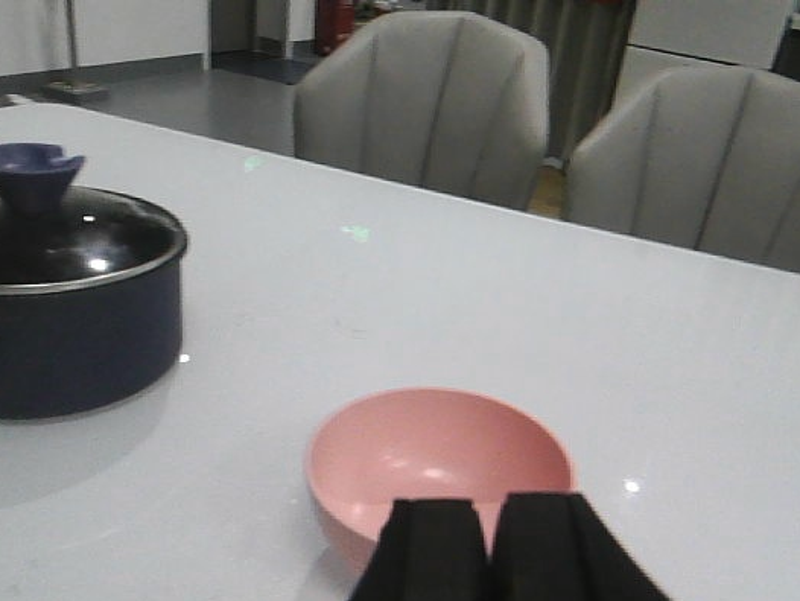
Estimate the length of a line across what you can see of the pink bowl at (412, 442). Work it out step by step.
Real span ≈ 13.4 cm
Opposite edges: (306, 467), (569, 464)
Span in the image = √((569 - 306)² + (467 - 464)²) = 263 px
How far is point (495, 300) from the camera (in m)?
0.693
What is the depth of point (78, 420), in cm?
45.2
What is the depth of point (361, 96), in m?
1.418
